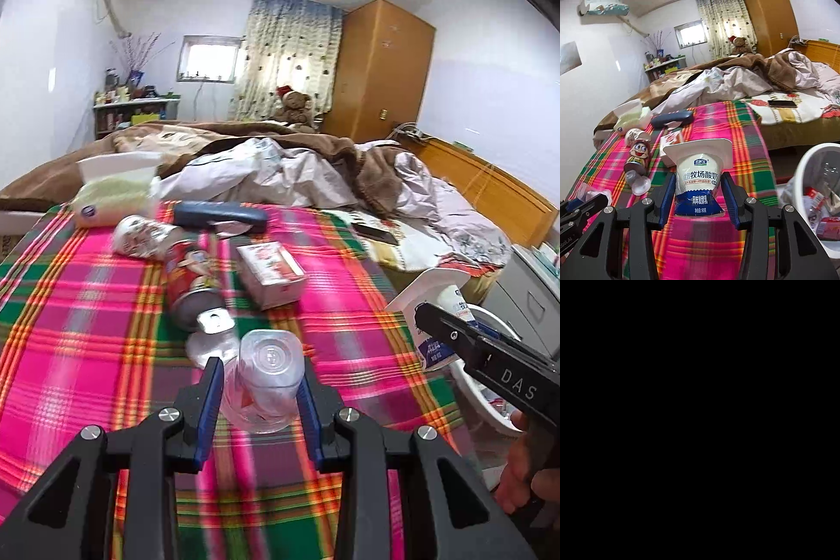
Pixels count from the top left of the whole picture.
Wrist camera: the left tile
Operator: Before I do anything, I need to know how wide the small carton @ (272, 274) is. I need it in centimetres.
Robot: 6.5
Operator: what's the real distance the tissue pack @ (114, 201) to the dark blue case @ (220, 216)
I need it in centimetres.
Robot: 16.0
